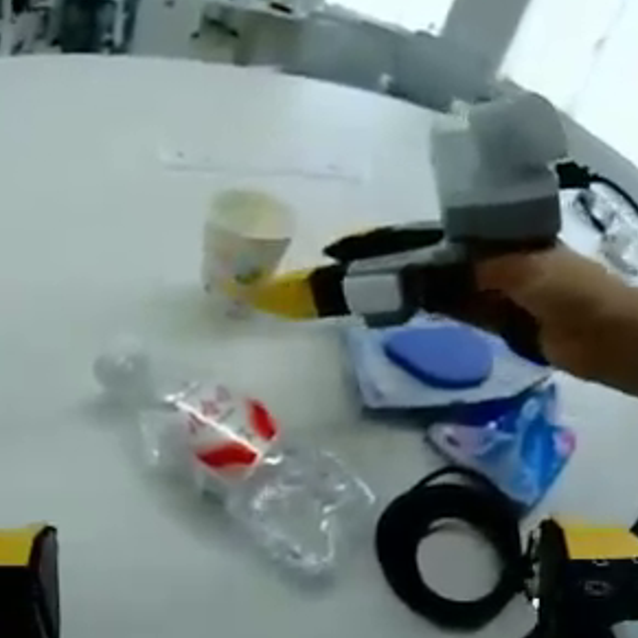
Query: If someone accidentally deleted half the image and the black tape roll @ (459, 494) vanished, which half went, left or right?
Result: Right
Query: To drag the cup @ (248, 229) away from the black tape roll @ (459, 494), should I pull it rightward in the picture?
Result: No
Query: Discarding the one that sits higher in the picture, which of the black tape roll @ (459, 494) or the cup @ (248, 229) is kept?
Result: The black tape roll
